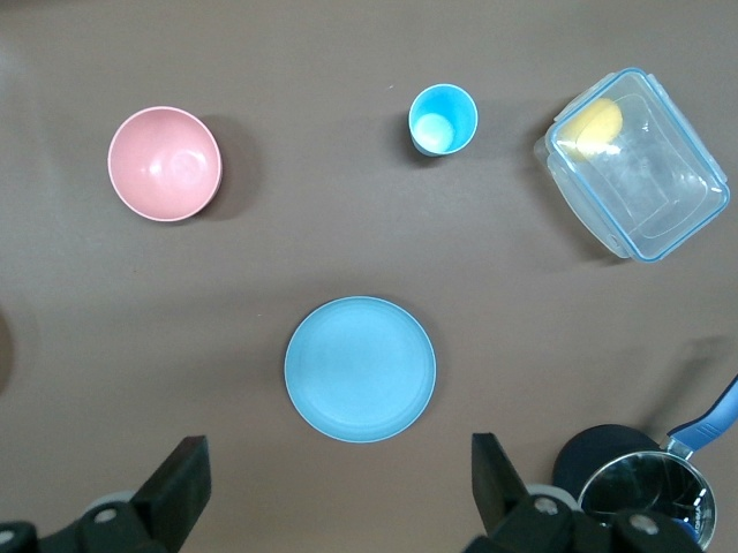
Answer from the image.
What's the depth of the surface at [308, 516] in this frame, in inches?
25.2
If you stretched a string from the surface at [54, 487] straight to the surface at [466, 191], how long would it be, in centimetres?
71.8
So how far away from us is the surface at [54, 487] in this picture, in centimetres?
63.8
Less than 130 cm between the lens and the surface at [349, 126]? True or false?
true
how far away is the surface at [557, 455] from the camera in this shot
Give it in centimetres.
62.6
